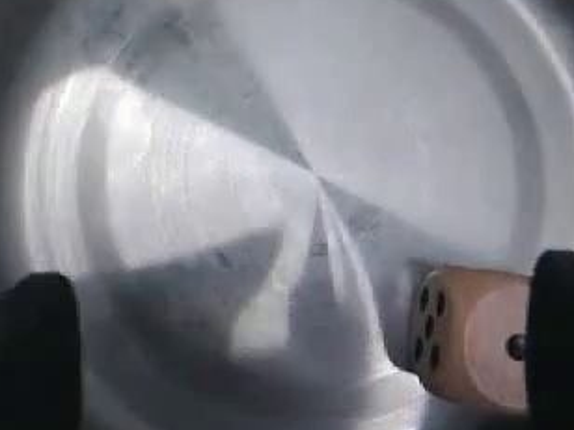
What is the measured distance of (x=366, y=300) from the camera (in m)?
0.23

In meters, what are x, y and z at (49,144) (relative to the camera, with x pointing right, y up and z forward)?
(-0.059, 0.018, 0.226)

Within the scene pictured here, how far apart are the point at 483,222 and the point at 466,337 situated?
0.152 feet

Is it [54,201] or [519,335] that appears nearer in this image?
[519,335]

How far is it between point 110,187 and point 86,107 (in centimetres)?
2.1

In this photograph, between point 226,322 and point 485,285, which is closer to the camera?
point 485,285

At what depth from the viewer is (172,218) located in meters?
0.23

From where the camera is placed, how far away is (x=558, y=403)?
11.2 cm

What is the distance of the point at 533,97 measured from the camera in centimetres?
24.1

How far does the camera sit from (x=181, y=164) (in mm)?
231

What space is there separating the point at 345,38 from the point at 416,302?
0.07 m

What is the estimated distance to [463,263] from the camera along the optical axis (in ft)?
0.78

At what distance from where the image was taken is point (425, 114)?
0.24 metres

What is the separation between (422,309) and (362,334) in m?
0.02

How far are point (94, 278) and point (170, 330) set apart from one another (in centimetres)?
2.3

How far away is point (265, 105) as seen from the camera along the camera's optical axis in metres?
0.24

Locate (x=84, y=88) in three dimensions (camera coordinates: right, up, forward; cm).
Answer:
(-5.1, 3.2, 22.9)

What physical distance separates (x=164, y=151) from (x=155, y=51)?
2.6 cm

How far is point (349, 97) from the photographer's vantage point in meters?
0.24

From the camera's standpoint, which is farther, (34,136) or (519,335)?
(34,136)

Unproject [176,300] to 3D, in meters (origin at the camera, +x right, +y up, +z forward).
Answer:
(-0.027, -0.021, 0.228)
